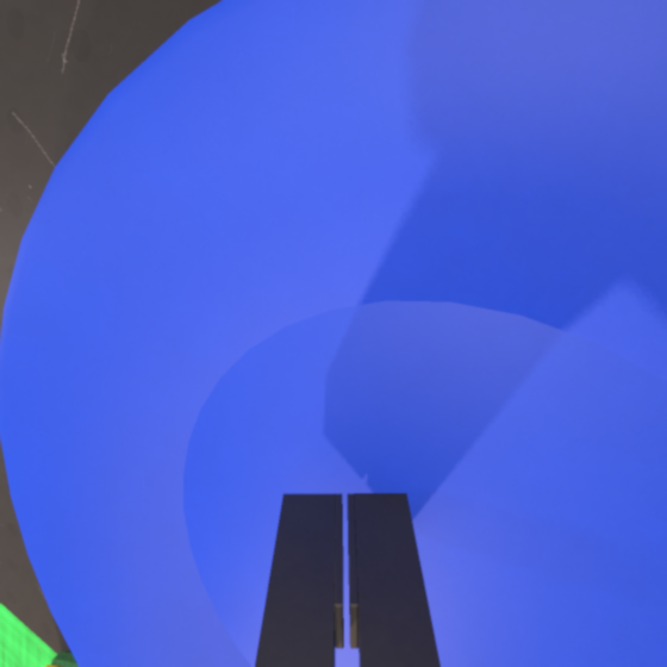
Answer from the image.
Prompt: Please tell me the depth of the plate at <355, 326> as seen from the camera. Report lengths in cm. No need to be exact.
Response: 10 centimeters

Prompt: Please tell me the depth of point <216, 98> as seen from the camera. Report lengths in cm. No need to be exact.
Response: 8 centimeters

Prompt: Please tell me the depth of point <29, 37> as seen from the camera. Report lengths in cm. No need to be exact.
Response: 12 centimeters

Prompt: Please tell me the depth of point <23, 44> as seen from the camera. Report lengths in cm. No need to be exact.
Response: 12 centimeters

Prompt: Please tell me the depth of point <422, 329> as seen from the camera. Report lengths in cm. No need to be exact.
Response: 9 centimeters

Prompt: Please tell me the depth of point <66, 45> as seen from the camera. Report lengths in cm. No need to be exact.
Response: 11 centimeters

